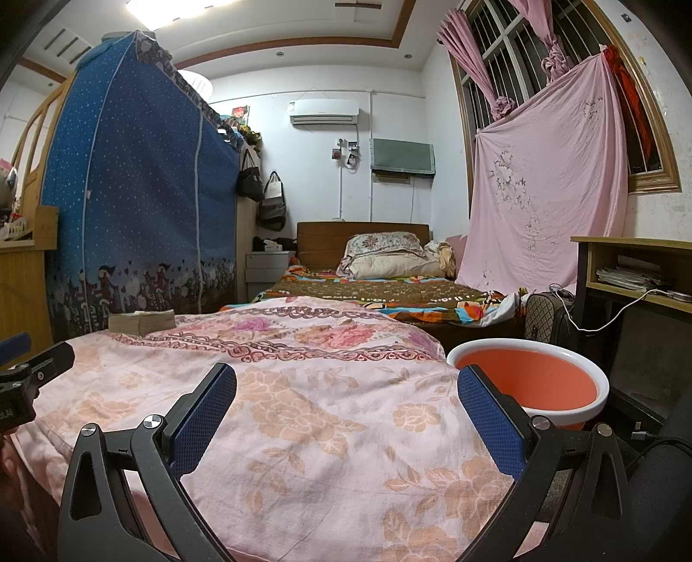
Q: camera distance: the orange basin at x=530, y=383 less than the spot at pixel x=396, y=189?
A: Yes.
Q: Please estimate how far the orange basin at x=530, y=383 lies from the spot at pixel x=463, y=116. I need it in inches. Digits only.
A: 90.6
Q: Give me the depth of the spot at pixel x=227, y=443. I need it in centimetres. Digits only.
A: 13.0
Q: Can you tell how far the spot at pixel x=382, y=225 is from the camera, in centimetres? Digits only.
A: 276.7
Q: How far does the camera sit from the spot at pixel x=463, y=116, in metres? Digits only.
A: 1.797
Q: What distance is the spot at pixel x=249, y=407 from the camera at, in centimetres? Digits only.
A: 16.6
